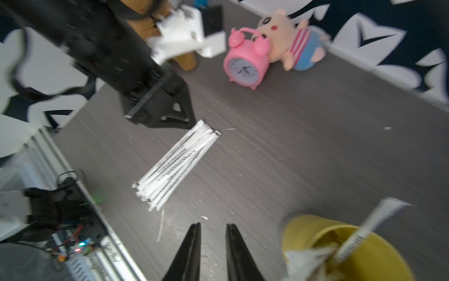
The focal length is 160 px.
Q: Advance the TCP 800 mm along its approach direction: would it remain short of the pink alarm clock? True or false?
A: False
Q: Advance the TCP 40 mm along its approach direction: would it remain short of the yellow cup? True or false?
A: True
Q: sideways + vertical offset from gripper axis to the yellow cup
Answer in mm. Just the number. Positive means right and up.
A: [+211, -138]
